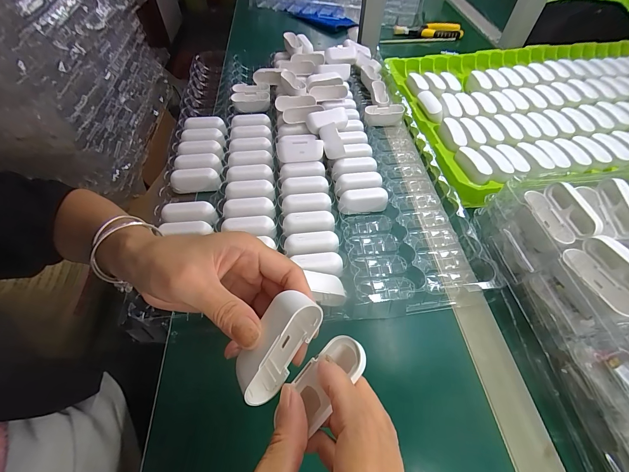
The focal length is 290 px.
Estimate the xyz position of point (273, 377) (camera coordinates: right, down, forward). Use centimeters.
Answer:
(-2.5, 8.5, 17.4)

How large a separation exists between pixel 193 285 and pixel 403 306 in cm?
22.2

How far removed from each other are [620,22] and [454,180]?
616 millimetres

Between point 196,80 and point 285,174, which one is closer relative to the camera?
point 285,174

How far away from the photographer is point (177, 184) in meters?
0.389

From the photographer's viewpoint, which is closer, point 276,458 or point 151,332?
point 276,458

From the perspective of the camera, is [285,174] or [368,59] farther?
[368,59]

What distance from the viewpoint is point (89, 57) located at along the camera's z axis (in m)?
0.701

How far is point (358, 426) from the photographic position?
0.120 metres

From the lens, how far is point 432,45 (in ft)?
2.360

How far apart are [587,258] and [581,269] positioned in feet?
0.035

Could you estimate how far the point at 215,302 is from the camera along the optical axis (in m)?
0.174

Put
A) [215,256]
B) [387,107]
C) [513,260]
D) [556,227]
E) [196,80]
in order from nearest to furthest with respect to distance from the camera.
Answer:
[215,256]
[556,227]
[513,260]
[387,107]
[196,80]

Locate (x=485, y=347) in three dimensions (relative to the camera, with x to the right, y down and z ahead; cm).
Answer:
(17.3, 11.3, 29.3)

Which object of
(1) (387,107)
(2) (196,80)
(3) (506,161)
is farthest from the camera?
(2) (196,80)

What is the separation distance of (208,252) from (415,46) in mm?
792

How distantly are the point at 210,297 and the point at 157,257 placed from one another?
4.7 centimetres

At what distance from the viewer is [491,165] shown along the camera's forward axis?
39.3cm

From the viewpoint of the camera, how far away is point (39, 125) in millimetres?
636

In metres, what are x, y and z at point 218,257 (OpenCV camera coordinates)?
(-0.064, 0.014, 0.193)

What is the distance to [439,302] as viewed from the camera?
1.023 ft

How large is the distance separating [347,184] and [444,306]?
188 mm

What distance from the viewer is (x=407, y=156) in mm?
455
